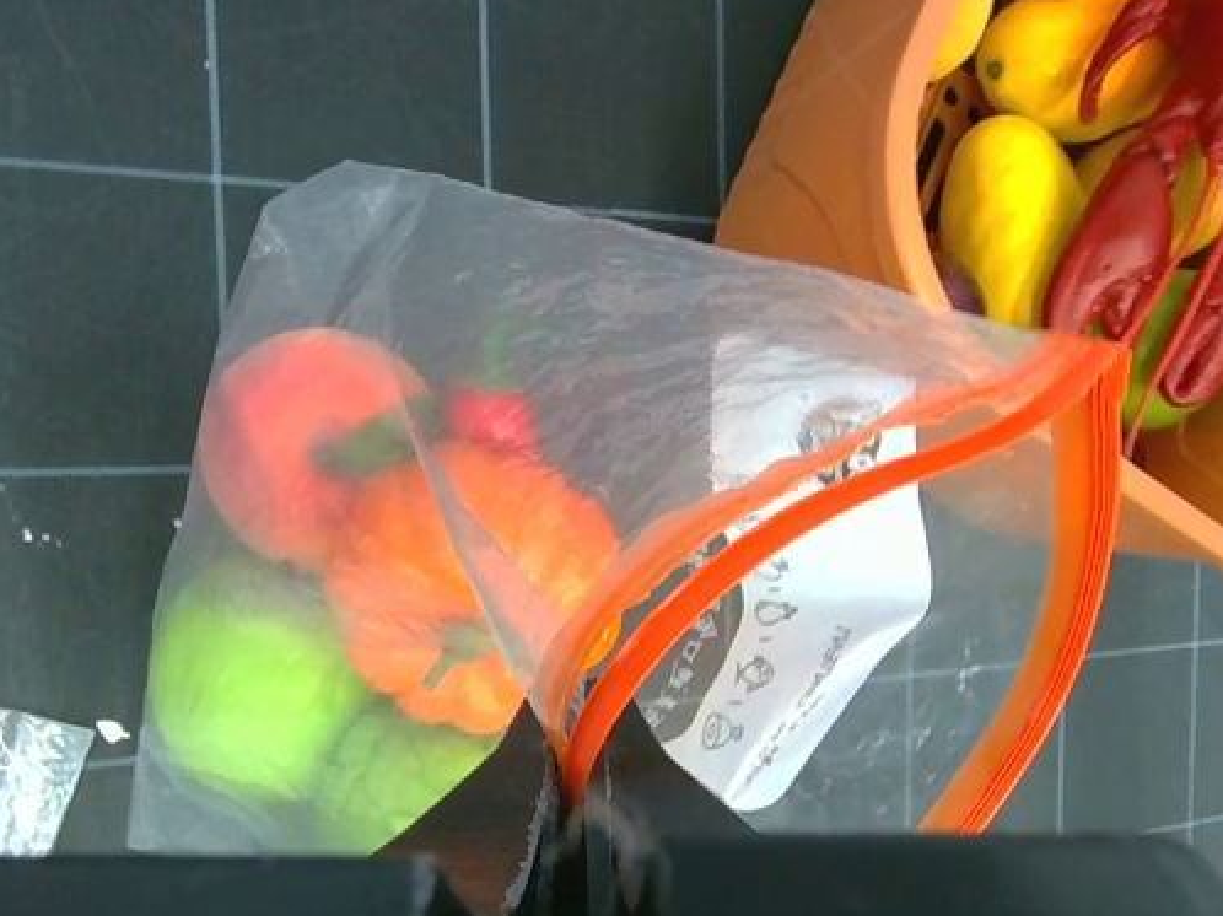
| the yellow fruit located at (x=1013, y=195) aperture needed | 2.2 inches |
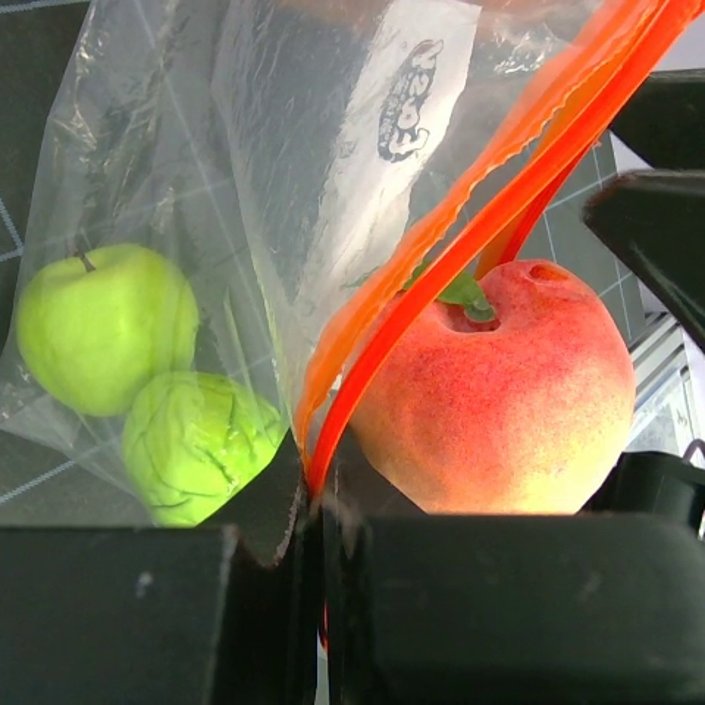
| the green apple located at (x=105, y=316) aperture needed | 3.4 inches |
